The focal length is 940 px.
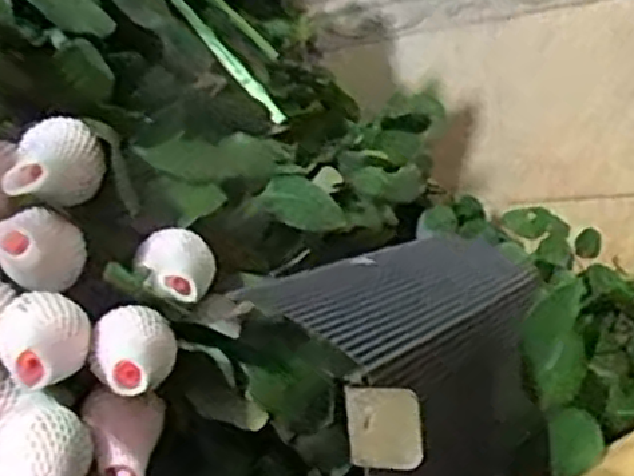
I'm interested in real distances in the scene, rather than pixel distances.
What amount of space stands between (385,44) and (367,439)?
4.280 feet

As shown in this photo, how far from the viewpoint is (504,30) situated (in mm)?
1375

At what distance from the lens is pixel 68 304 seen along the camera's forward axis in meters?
0.381

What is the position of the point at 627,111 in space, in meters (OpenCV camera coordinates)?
(0.416, -0.169, 1.265)

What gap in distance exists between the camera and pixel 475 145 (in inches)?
55.83

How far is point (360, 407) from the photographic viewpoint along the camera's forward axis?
0.929 ft

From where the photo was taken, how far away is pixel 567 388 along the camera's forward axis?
432mm

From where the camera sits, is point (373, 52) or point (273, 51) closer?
point (273, 51)

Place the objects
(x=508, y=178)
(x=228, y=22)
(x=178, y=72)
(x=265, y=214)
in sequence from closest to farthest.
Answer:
(x=265, y=214) → (x=178, y=72) → (x=228, y=22) → (x=508, y=178)

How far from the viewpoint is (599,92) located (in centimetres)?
128.8

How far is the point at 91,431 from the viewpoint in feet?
1.264

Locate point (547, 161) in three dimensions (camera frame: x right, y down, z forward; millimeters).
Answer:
(328, -109, 1345)

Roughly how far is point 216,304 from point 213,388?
38mm

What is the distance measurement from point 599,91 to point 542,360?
939 millimetres

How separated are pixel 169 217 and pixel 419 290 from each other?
0.127 metres

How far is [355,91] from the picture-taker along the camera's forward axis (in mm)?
1524

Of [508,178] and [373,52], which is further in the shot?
[373,52]

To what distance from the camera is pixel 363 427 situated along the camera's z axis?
0.284 m

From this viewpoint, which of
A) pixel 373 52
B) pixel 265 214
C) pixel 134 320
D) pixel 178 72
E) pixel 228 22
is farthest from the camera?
pixel 373 52

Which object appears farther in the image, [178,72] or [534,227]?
[534,227]

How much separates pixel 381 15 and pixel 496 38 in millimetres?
237

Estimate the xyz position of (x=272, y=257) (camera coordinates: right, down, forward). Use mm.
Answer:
(-24, 11, 511)

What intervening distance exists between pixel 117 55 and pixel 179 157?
100 millimetres
